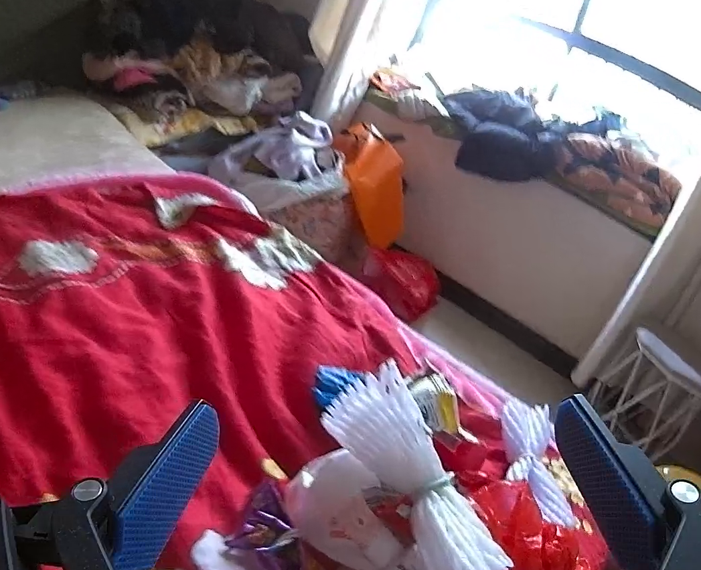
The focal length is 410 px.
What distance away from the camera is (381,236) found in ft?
5.40

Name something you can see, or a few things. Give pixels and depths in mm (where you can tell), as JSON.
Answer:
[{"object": "white foam net sleeve", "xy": [415, 470]}, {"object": "red flowered bedspread", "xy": [47, 336], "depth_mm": 281}, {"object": "purple foil wrapper", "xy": [274, 544], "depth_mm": 196}]

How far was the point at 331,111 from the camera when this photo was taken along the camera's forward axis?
1746 millimetres

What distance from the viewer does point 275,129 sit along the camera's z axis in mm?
1489

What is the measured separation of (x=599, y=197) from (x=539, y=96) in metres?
0.83

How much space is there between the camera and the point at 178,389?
0.983ft

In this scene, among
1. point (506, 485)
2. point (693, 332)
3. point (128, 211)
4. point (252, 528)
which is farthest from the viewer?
point (693, 332)

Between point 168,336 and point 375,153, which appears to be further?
point 375,153

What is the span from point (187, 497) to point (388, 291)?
4.886ft

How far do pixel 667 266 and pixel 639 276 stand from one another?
0.11 m

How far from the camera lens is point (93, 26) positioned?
1260mm

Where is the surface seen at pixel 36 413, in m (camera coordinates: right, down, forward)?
(-0.231, 0.091, 0.225)

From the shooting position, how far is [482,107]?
153.3 centimetres

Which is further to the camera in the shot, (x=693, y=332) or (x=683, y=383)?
(x=693, y=332)

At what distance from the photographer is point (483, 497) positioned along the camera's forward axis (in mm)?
227

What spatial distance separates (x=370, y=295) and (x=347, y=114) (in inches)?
60.76

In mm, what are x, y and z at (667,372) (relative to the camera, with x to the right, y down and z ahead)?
(876, 243, 881)

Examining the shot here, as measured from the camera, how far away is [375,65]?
1764 millimetres
